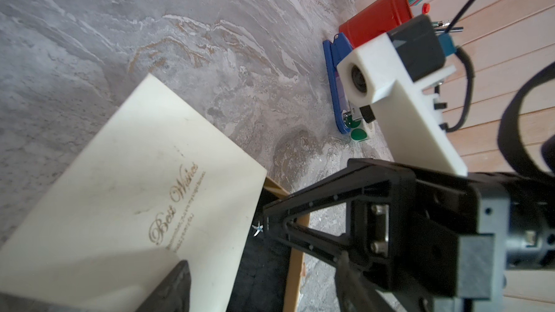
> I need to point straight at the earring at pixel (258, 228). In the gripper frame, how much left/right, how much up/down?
Left: 0.3 centimeters / down: 2.6 centimeters
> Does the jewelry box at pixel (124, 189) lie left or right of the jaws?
Left
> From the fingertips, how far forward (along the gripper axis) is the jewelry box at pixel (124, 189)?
1.0 centimeters
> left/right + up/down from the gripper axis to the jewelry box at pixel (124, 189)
Left: 5.9 centimeters / up: 3.3 centimeters
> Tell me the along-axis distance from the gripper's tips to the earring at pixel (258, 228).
4.6 centimeters
